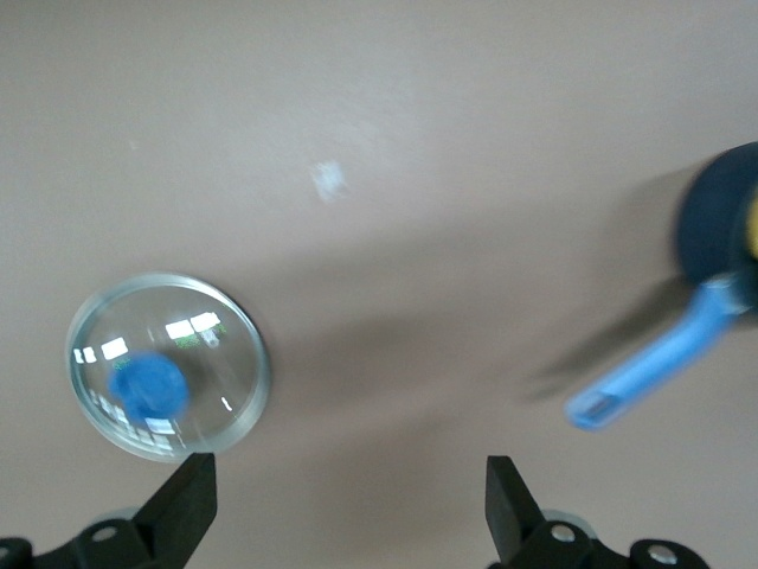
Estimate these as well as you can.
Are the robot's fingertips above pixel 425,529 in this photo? yes
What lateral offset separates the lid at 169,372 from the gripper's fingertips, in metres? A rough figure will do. left: 0.16 metres
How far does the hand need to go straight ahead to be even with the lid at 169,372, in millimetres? 205 millimetres
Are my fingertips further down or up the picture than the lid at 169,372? down
